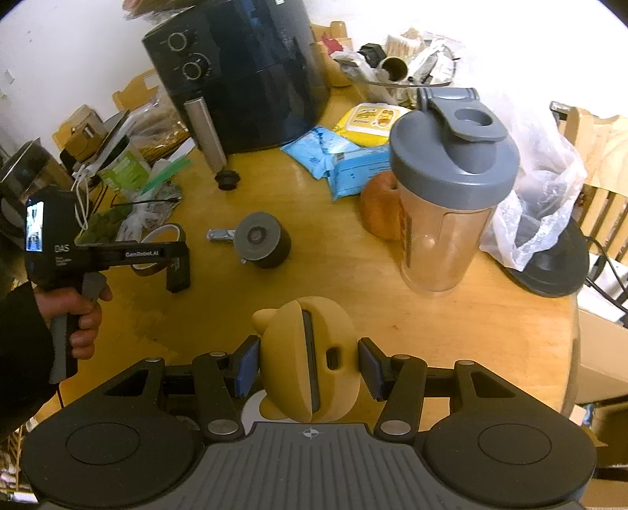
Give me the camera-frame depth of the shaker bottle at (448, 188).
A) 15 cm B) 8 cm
A
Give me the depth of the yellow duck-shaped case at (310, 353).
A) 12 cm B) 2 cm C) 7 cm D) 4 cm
A
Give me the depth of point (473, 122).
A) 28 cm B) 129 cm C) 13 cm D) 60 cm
C
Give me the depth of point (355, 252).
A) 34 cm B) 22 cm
A
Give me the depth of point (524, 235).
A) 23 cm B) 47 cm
A
